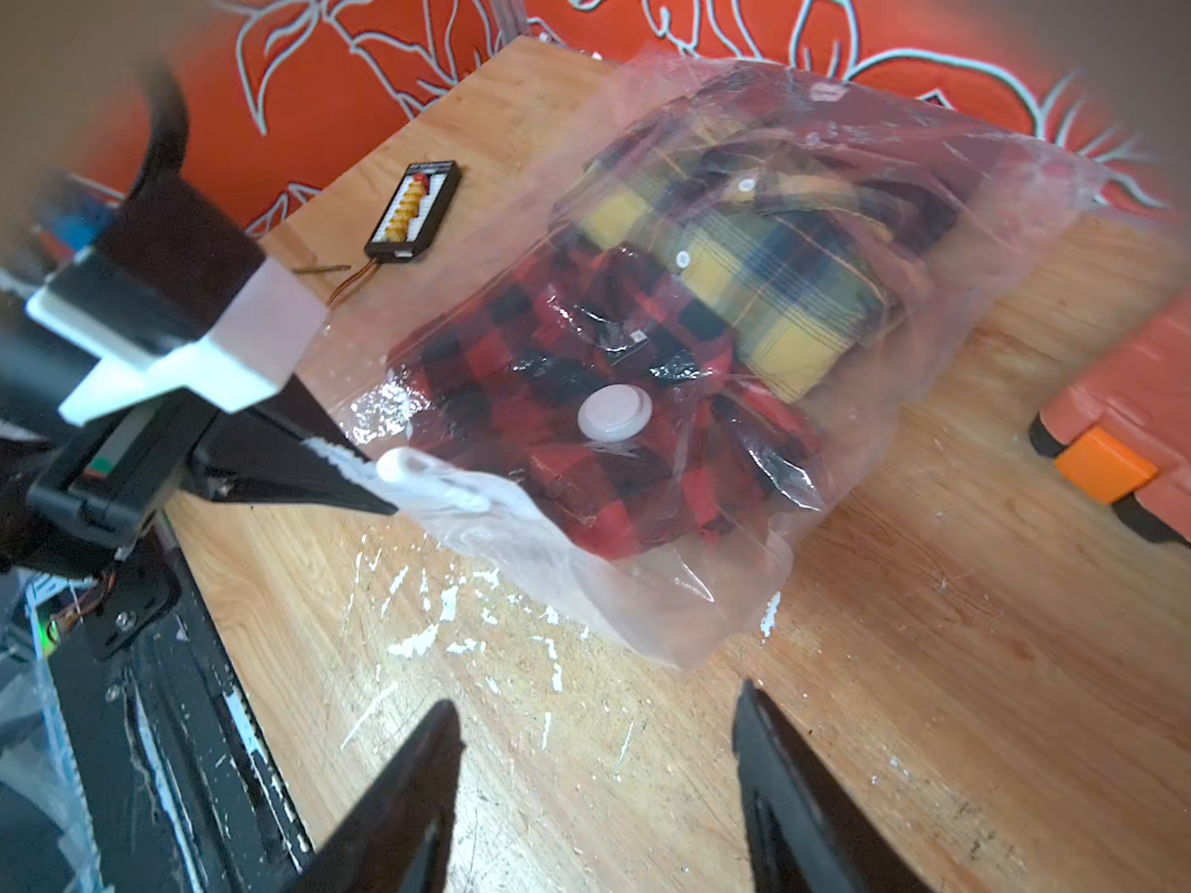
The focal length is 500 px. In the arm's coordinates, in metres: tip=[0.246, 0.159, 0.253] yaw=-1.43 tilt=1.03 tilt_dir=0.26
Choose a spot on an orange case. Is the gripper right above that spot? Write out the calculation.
Orange case: pixel (1172, 432)
Going straight down, the gripper lands at: (681, 756)
Offset right in the picture ≈ 0.275 m
Offset up in the picture ≈ 0.138 m
Picture right, in the arm's axes = (cos(yaw), sin(yaw)) = (cos(-1.43), sin(-1.43)) = (0.140, -0.990)
Picture up, in the arm's axes = (-sin(yaw), cos(yaw)) = (0.990, 0.140)
Move = offset right × picture right + offset up × picture up = 0.275 × (0.140, -0.990) + 0.138 × (0.990, 0.140) = (0.175, -0.253) m
Goal = tip + move = (0.246, 0.159) + (0.175, -0.253) = (0.421, -0.094) m
Distance to move = √(0.175² + (-0.253)²) = 0.308 m
Lined up (within 0.02 m)? 0.308 ≥ 0.02, so no
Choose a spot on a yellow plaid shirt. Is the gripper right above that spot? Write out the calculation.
Yellow plaid shirt: pixel (770, 270)
Going straight down, the gripper lands at: (681, 756)
Offset right in the picture ≈ 0.089 m
Offset up in the picture ≈ 0.272 m
Picture right, in the arm's axes = (cos(yaw), sin(yaw)) = (cos(-1.43), sin(-1.43)) = (0.140, -0.990)
Picture up, in the arm's axes = (-sin(yaw), cos(yaw)) = (0.990, 0.140)
Move = offset right × picture right + offset up × picture up = 0.089 × (0.140, -0.990) + 0.272 × (0.990, 0.140) = (0.282, -0.050) m
Goal = tip + move = (0.246, 0.159) + (0.282, -0.050) = (0.528, 0.109) m
Distance to move = √(0.282² + (-0.050)²) = 0.286 m
Lined up (within 0.02 m)? 0.286 ≥ 0.02, so no
